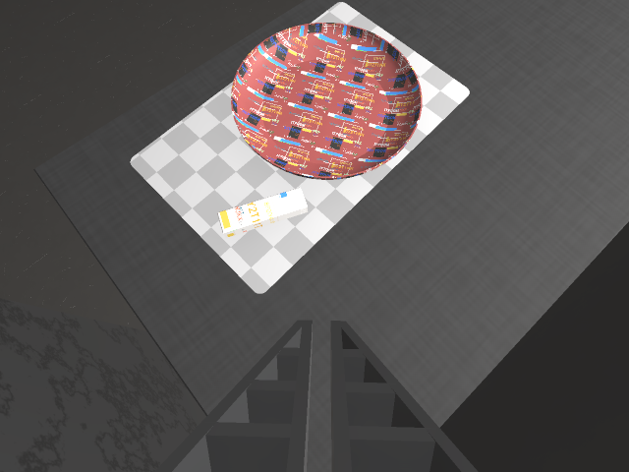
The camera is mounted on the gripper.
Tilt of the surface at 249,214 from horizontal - 0°
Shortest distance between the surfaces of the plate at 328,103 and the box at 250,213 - 1.2cm
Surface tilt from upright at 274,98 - 90°
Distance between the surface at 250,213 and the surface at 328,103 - 18.0cm
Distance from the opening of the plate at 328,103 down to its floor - 2.7cm
